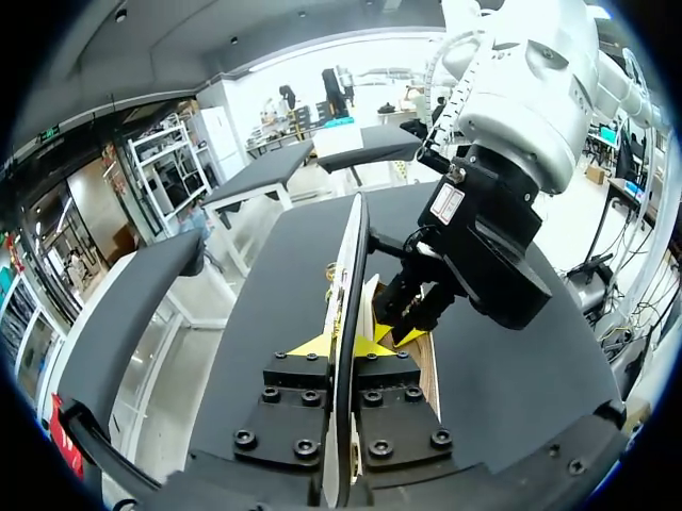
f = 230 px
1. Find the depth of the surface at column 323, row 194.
119.5 in
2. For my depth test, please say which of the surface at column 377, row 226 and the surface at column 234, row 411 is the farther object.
The surface at column 377, row 226
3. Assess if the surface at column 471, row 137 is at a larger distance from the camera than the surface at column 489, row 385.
No
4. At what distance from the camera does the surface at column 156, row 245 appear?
39.8 in
